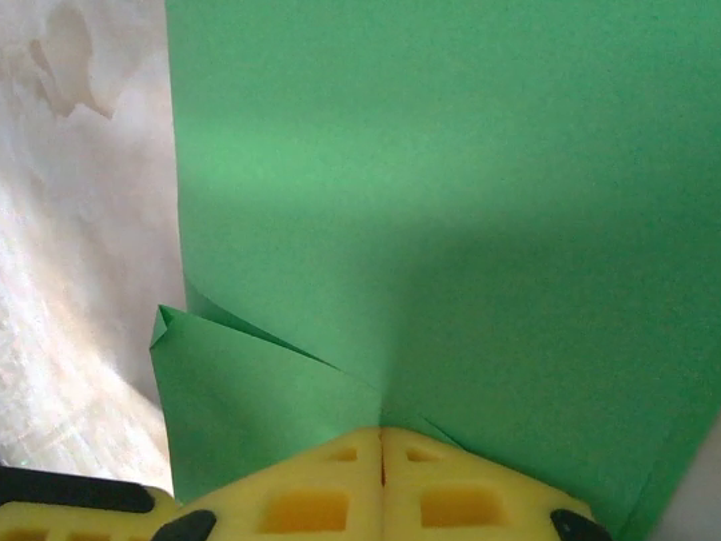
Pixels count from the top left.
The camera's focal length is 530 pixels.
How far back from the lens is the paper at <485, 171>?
It's about 2.5 inches away.
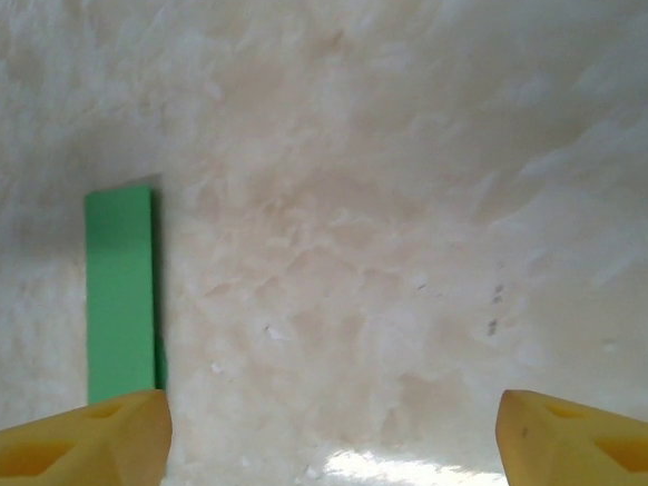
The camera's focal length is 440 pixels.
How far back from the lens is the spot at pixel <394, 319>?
It's about 7.8 inches away.
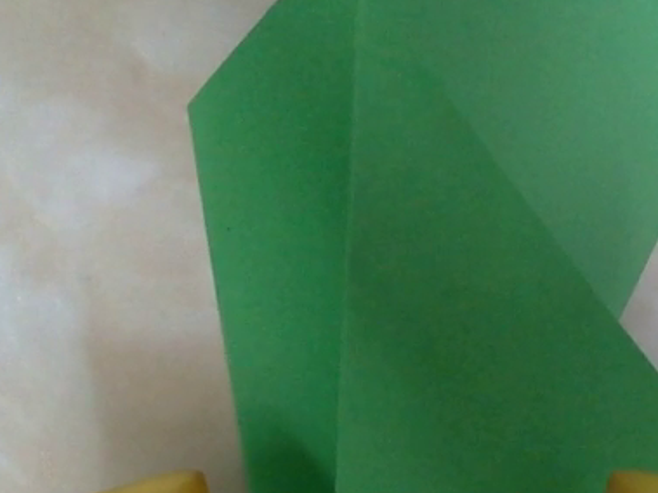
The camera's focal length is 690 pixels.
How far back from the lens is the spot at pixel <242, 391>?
It's about 4.8 inches away.
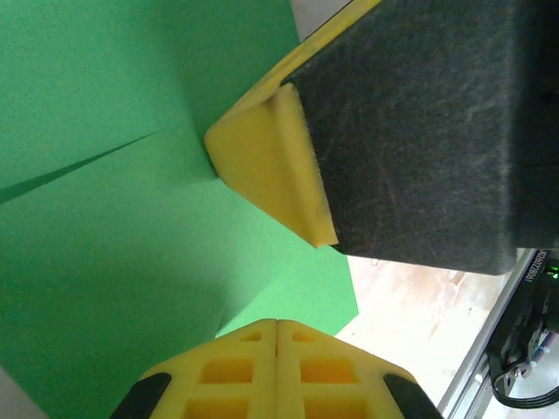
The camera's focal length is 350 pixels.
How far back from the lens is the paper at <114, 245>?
It's about 3.1 inches away.
